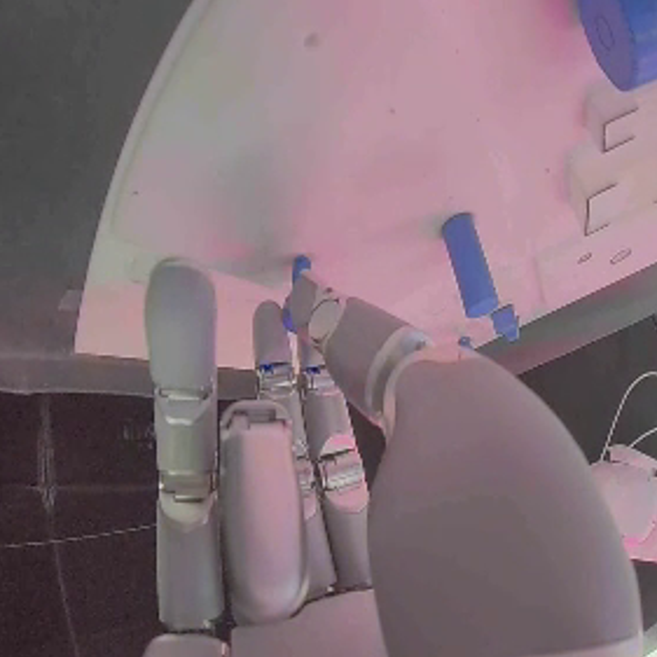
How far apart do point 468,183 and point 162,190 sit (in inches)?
4.92

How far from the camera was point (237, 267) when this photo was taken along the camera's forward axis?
0.147 m

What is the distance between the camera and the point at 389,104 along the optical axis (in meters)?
0.098

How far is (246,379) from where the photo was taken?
306 millimetres

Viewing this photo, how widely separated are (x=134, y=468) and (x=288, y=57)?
827mm

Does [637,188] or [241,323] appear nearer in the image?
[637,188]

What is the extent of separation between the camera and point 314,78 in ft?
0.286

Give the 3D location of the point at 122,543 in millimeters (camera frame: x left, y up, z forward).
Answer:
(513, -374, 608)

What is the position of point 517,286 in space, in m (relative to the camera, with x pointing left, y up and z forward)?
(-0.156, 0.034, 0.234)

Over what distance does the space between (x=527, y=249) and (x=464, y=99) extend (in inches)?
4.94

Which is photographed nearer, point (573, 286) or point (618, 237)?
point (618, 237)

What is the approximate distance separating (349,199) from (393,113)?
0.037 meters

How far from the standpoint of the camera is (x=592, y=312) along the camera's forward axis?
1.201 ft

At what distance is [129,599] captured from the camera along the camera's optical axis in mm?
568

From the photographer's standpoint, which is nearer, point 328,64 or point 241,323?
point 328,64

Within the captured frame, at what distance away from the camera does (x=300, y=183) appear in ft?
0.393

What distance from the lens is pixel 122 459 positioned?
671mm

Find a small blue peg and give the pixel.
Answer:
[302, 265]
